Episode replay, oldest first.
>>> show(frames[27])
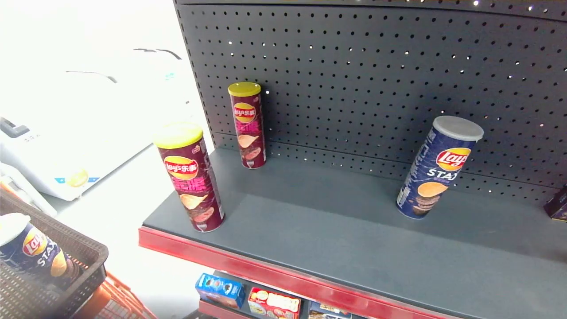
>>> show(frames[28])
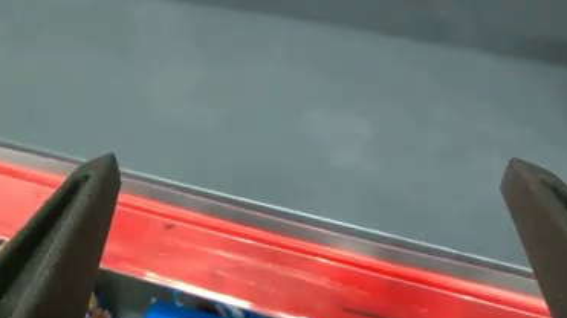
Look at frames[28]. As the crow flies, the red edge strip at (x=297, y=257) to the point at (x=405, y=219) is 0.043 m.
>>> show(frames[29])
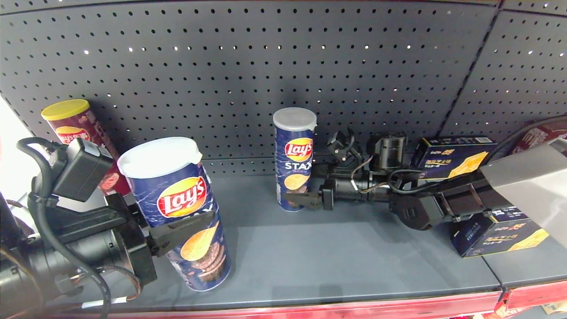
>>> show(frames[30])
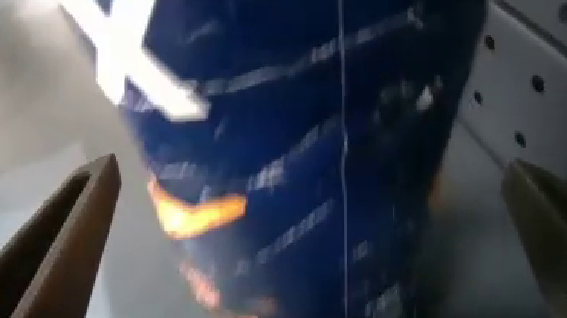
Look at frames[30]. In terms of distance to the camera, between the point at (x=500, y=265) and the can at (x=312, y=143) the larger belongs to the point at (x=500, y=265).
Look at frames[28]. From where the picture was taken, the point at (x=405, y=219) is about 0.185 m away.
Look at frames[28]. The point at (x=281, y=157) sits 0.205 m from the camera.
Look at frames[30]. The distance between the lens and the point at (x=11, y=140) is 0.237 m.
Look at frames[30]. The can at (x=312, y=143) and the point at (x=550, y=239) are 0.061 m apart.
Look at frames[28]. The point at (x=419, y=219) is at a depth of 0.185 m.
